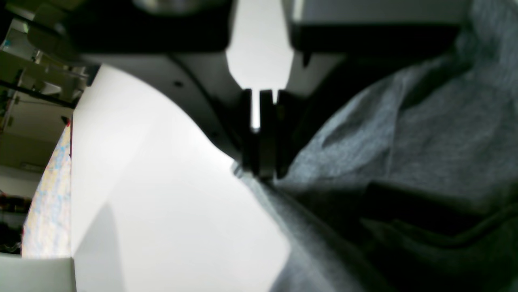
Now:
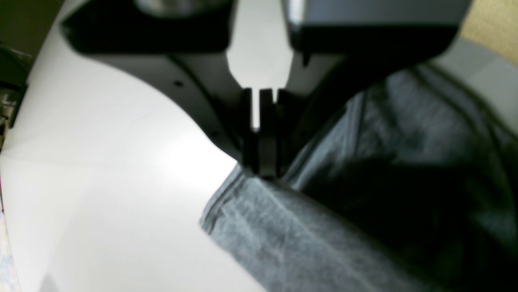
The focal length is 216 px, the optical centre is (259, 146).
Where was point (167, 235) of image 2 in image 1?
[208, 163]
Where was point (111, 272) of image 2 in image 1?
[158, 193]
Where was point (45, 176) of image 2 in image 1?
[114, 118]
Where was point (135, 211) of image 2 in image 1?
[183, 143]
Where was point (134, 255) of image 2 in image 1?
[179, 179]
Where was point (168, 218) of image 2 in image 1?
[210, 149]
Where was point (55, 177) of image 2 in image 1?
[122, 119]
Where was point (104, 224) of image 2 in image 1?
[157, 155]
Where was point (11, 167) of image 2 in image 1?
[85, 114]
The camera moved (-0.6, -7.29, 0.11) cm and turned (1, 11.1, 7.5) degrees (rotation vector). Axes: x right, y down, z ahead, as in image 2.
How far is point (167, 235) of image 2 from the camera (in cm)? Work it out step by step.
Same point in image 1: (208, 163)
Lens distortion: small
Corrected for the turn = (208, 163) rotated by (-1, -11.1, -7.5) degrees = (164, 178)
Shift in y = 178 − 235 = -57 px
Pixels from centre = 178 − 146 = 32 px
Depth = (focal length × move down − pixels from centre × move ahead) ÷ shift = (216 × (-7.29) − 32 × 0.11) ÷ (-57) = (-1574.64 − 3.52) ÷ (-57) = -1578.16 ÷ (-57) = 27.7 cm
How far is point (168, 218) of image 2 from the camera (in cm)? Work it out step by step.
Same point in image 1: (210, 149)
Lens distortion: small
Corrected for the turn = (210, 149) rotated by (-1, -11.1, -7.5) degrees = (165, 163)
Shift in y = 163 − 218 = -55 px
Pixels from centre = 163 − 146 = 17 px
Depth = (focal length × move down − pixels from centre × move ahead) ÷ shift = (216 × (-7.29) − 17 × 0.11) ÷ (-55) = (-1574.64 − 1.87) ÷ (-55) = -1576.51 ÷ (-55) = 28.7 cm
